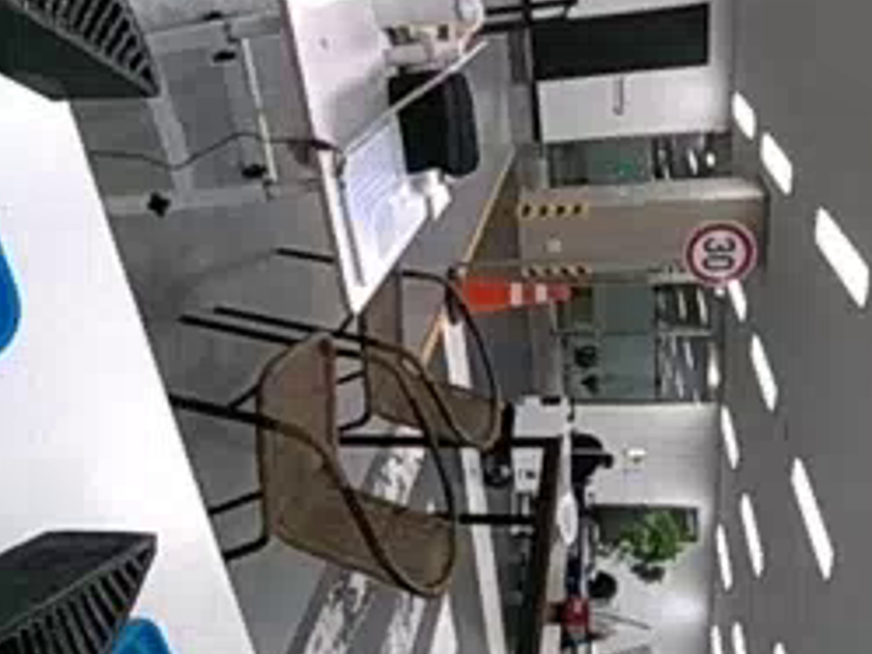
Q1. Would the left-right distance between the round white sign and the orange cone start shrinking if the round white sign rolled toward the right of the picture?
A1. no

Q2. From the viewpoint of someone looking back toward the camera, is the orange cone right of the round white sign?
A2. yes

